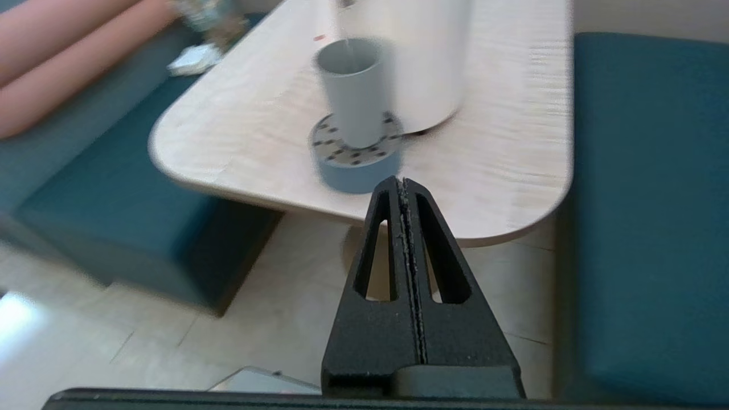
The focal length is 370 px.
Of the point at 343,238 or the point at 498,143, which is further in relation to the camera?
the point at 343,238

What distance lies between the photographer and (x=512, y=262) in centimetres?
122.8

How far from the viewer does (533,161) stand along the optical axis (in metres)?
0.48

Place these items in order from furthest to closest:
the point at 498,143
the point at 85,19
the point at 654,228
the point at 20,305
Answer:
the point at 20,305 > the point at 85,19 > the point at 654,228 > the point at 498,143

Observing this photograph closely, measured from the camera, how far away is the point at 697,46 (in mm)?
1104

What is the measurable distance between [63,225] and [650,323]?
125.7cm

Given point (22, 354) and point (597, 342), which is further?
point (22, 354)

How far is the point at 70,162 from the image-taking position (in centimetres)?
105.6

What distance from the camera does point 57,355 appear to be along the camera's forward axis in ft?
3.90

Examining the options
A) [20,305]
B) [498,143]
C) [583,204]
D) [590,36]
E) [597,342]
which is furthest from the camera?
[20,305]

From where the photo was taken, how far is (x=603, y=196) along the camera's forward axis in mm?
800

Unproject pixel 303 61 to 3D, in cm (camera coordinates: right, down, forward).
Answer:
(-12.1, -28.3, 71.4)

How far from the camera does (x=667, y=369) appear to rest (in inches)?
22.69

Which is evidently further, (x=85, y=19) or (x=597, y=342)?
(x=85, y=19)

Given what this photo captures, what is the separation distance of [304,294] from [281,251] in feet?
0.66

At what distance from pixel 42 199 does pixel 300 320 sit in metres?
0.77

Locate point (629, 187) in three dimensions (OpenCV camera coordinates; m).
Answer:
(0.583, -0.044, 0.806)

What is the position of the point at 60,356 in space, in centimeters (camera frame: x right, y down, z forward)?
(-98.7, 48.2, 118.3)

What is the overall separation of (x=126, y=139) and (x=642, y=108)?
4.776ft

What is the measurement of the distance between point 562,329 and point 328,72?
2.466ft

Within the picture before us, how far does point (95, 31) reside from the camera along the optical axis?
1061 mm

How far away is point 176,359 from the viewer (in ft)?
3.71

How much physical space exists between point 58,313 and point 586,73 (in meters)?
1.91
